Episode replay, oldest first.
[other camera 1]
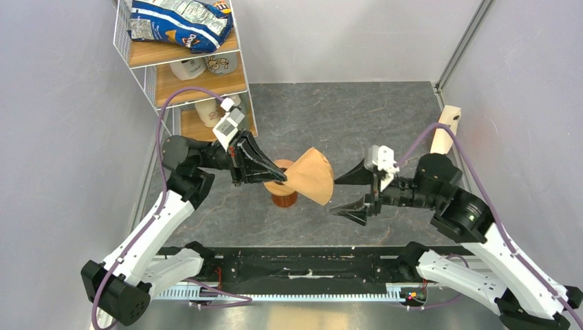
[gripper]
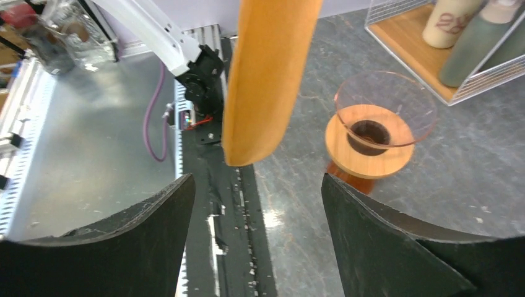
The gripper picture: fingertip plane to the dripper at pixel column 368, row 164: 0.129m
